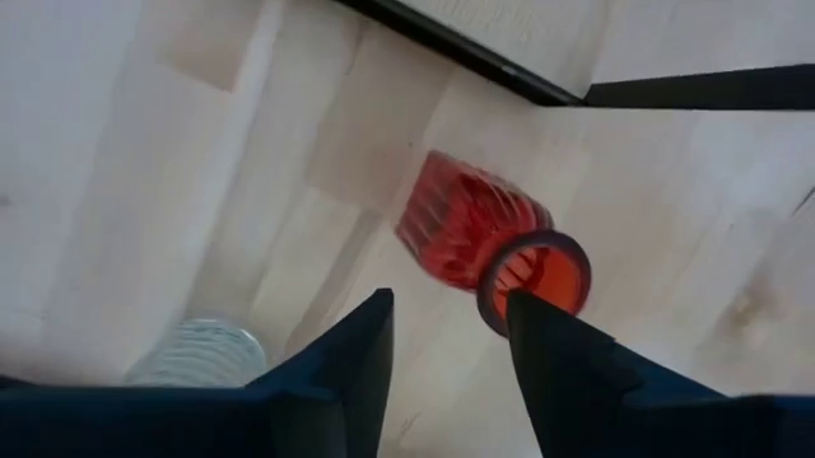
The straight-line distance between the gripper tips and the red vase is 4 centimeters.
